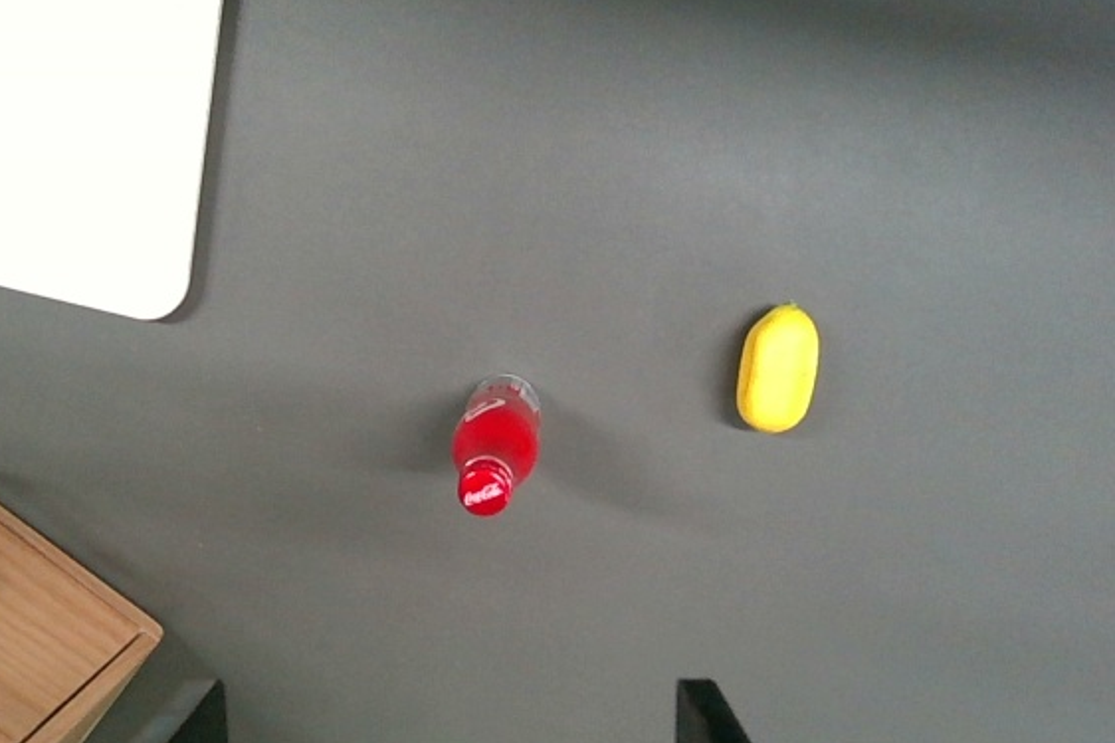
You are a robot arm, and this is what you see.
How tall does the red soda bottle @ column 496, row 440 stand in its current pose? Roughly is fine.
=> approx. 18 cm
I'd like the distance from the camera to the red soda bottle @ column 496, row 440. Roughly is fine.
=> approx. 43 cm
